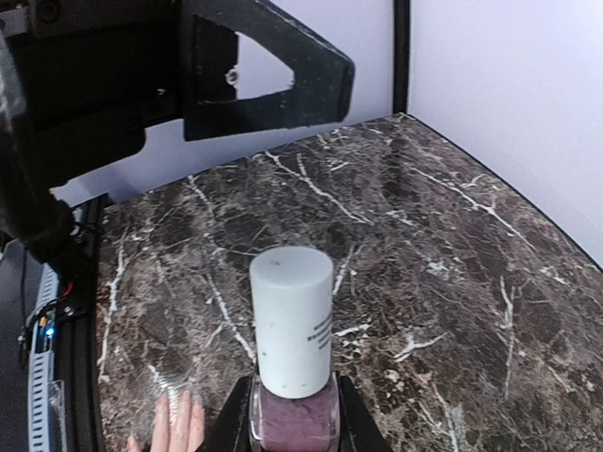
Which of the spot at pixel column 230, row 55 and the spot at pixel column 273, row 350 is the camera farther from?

The spot at pixel column 230, row 55 is the farther one.

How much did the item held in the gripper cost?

The photo can't tell.

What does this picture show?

A gripper holds a small bottle with a white cylindrical cap above a dark marbled surface, with a black mechanical arm at the upper left and some fingertips at the bottom.

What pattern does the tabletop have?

Marbled, with pale veins

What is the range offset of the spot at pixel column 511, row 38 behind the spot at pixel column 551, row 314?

My estimate is 81 millimetres.

